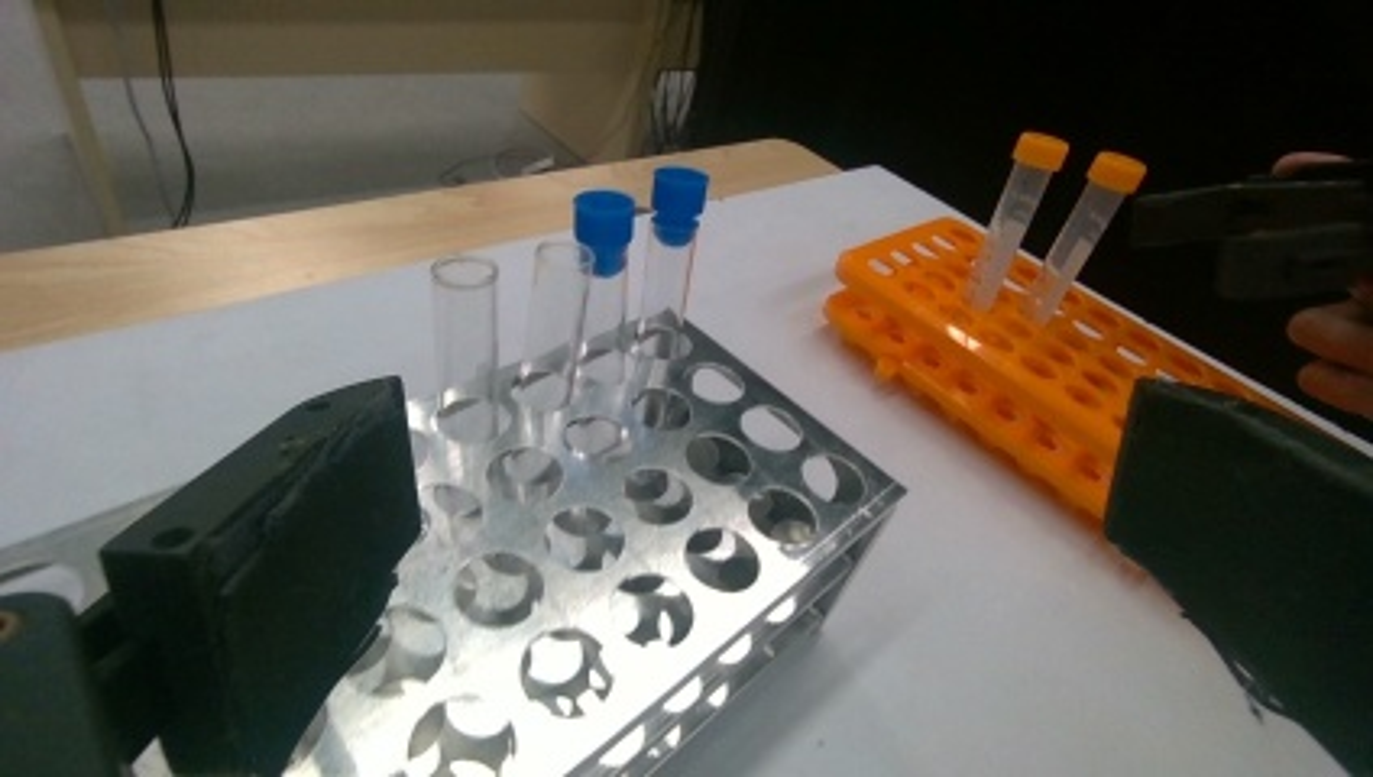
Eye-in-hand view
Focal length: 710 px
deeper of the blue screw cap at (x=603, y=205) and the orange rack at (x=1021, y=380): The orange rack
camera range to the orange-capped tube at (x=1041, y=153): 31 cm
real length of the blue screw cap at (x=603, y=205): 2 cm
